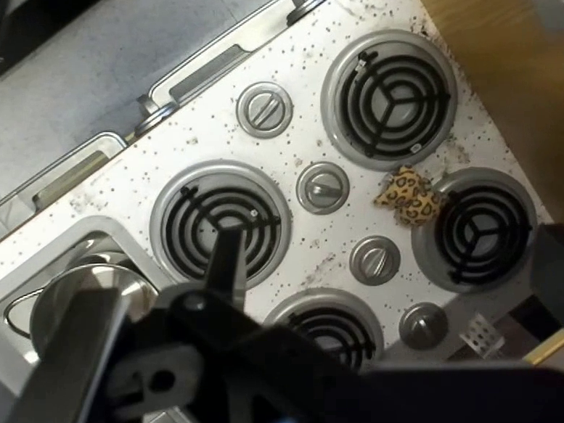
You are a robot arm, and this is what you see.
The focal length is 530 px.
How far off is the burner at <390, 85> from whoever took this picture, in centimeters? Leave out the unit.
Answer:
50.4
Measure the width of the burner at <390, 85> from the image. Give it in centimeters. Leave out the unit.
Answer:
13.1
